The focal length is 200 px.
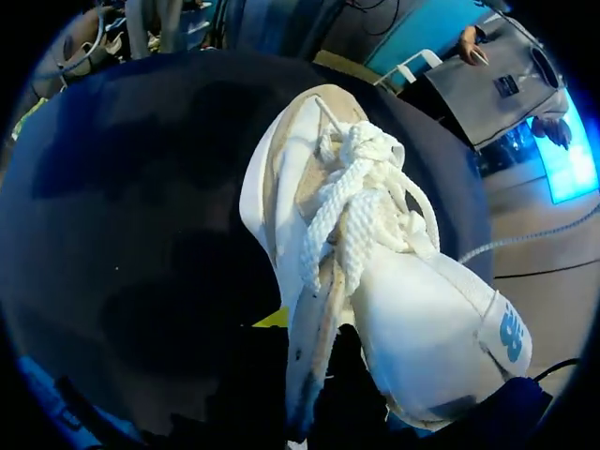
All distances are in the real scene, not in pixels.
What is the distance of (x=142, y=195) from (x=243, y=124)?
0.154m

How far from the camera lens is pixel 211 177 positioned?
0.668 ft

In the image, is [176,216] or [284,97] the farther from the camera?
[284,97]

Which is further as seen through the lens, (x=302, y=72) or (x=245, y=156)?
(x=302, y=72)

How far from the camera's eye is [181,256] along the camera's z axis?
7.07 inches

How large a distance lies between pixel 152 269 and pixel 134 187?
0.328 feet

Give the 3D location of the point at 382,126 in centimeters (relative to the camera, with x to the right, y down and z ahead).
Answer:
(15.8, -19.5, 31.3)

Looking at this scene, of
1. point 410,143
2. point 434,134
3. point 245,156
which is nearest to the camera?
point 245,156

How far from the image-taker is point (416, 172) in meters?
0.321

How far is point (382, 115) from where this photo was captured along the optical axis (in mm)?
324

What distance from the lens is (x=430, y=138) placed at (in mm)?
379

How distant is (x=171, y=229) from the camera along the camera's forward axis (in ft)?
0.592

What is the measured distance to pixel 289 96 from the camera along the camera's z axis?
25.9 cm

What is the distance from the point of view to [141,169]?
0.576ft

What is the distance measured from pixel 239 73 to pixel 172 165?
0.194m

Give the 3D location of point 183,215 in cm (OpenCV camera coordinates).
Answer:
(-12.3, -1.6, 18.7)

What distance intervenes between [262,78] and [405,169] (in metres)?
0.293

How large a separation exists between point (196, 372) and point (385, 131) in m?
0.469

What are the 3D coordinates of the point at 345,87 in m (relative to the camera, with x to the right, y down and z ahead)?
(0.092, -0.277, 0.306)

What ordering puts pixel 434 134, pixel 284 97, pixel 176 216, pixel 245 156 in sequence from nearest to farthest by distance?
pixel 176 216, pixel 245 156, pixel 284 97, pixel 434 134

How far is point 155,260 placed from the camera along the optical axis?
0.169 m

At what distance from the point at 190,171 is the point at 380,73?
253.9 centimetres

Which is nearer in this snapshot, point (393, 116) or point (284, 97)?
point (284, 97)
